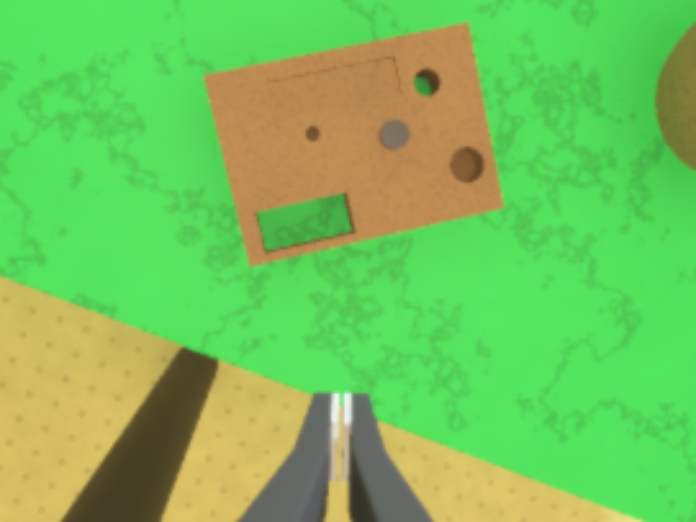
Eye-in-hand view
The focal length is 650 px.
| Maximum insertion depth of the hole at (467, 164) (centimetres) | 2.2 centimeters |
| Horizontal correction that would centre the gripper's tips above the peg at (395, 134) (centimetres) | 11.2 centimeters |
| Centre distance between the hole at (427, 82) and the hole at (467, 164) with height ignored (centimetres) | 6.2 centimeters |
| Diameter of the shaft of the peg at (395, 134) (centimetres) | 1.9 centimeters |
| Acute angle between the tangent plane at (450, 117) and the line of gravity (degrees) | 90 degrees |
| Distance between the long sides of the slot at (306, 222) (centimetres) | 2.8 centimeters |
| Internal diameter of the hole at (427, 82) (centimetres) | 1.8 centimeters |
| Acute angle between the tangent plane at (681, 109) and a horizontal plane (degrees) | 79 degrees |
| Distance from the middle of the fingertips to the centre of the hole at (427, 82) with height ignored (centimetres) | 15.4 centimeters |
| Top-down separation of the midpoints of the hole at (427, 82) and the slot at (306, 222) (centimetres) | 12.5 centimeters |
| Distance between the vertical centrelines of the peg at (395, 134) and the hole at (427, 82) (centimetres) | 4.2 centimeters |
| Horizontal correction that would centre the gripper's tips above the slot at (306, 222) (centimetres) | 3.3 centimeters |
